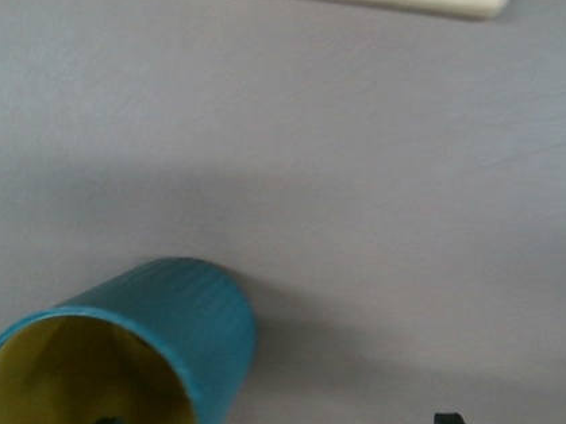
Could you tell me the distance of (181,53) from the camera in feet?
0.811

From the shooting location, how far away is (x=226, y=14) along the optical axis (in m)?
0.242

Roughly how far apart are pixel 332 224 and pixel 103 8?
0.146 meters

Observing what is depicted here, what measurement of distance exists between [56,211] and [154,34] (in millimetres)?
98

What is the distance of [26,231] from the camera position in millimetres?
267

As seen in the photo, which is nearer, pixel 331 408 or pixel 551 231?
pixel 551 231

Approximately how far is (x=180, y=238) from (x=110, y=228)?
0.116 ft

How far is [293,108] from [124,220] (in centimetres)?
9.8

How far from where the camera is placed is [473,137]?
0.767 ft

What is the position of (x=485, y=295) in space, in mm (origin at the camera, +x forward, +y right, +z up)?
(240, 96, -39)

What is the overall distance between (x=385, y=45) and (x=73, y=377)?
0.645 feet

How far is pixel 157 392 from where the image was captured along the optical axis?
25.6cm

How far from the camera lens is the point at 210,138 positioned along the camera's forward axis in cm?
25.0

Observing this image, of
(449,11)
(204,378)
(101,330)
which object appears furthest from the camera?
(101,330)

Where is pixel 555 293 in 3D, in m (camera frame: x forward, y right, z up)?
(0.235, 0.128, -0.038)

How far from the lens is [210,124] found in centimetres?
24.9

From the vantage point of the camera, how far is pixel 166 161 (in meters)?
0.254

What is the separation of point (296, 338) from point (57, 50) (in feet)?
0.584

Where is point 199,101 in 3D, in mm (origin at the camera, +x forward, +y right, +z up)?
(249, -39, 51)

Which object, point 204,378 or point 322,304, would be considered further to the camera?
point 322,304

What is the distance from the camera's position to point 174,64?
9.77 inches

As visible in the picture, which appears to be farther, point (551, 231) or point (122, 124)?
point (122, 124)

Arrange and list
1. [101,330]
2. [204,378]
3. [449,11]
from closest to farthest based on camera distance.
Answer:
[204,378], [449,11], [101,330]
